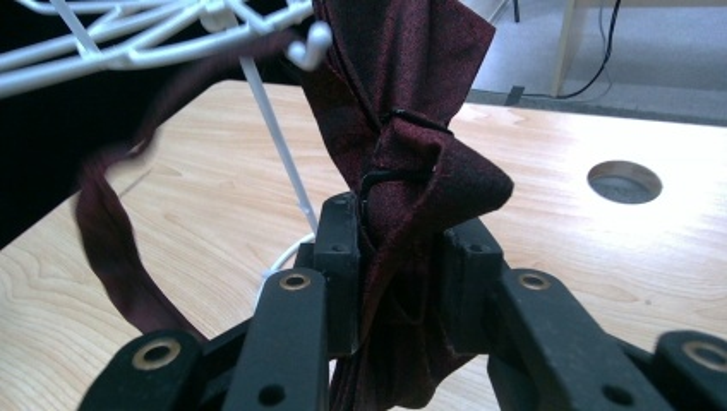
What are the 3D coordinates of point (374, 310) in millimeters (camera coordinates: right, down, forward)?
(3, 24, 84)

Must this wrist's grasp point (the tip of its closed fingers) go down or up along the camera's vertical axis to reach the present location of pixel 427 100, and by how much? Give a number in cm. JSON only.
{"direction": "up", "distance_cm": 3.4}

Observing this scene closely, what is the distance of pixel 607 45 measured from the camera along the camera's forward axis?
4.635ft

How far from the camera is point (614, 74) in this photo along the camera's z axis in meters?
1.37

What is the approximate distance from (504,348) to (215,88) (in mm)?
601

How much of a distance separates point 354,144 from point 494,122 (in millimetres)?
310

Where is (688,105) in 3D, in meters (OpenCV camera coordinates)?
(1.043, -0.320, 1.186)

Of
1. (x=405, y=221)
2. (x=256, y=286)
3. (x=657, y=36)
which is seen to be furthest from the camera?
(x=657, y=36)

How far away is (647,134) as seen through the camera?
0.32m

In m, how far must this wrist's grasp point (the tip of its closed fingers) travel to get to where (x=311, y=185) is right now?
0.26

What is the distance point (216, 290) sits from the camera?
299 millimetres

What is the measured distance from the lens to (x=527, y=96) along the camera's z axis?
1414 millimetres

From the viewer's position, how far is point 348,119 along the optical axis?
0.316 ft

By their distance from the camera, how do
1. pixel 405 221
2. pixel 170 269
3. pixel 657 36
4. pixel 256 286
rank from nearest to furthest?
pixel 405 221
pixel 256 286
pixel 170 269
pixel 657 36

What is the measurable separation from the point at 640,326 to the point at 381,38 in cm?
22.6

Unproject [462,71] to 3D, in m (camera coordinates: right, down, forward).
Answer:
(0.026, -0.035, 0.097)

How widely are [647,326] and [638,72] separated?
1.51 m

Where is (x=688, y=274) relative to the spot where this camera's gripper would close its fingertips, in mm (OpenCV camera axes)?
(190, 36, 114)

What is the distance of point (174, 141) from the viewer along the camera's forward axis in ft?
1.59

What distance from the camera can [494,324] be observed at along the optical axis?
0.241ft

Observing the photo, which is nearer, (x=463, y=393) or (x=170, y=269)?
(x=463, y=393)

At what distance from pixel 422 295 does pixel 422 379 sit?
2.3 centimetres

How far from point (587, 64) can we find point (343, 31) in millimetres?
1664

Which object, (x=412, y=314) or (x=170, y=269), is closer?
(x=412, y=314)

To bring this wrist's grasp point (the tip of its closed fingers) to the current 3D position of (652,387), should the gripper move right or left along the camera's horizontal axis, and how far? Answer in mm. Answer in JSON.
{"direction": "right", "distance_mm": 28}

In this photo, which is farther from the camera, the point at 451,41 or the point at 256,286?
the point at 256,286

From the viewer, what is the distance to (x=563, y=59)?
4.282ft
